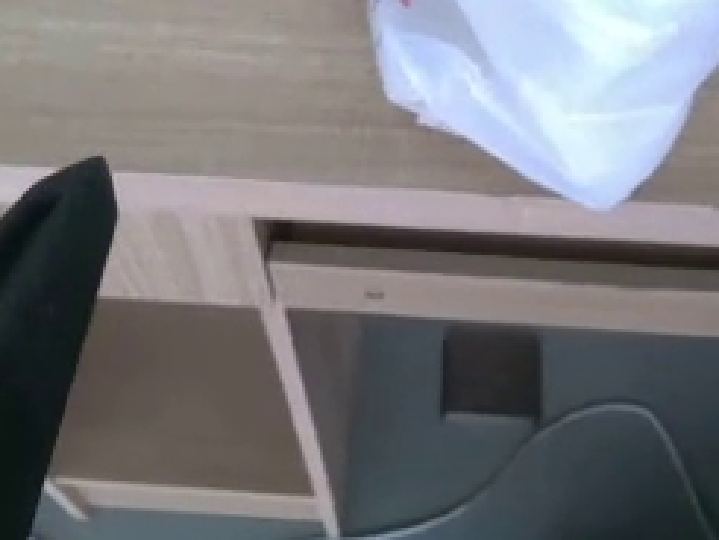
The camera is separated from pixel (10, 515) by 10 centimeters.
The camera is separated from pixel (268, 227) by 49 centimeters.
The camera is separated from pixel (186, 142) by 42 centimeters.
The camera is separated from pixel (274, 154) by 42 centimeters.
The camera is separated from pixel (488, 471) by 105 centimeters.
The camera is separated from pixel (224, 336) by 102 centimeters.
